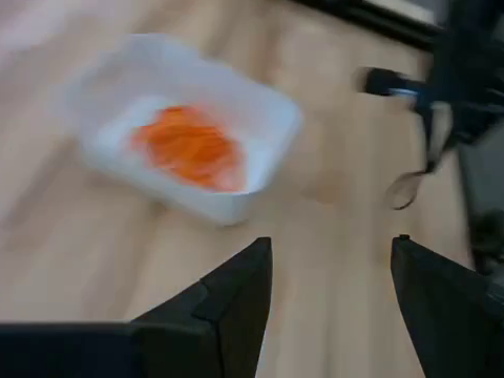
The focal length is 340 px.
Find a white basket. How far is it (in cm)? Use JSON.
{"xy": [153, 75], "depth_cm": 39.0}
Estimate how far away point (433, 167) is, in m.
0.370
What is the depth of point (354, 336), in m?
0.337
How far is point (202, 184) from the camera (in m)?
0.361
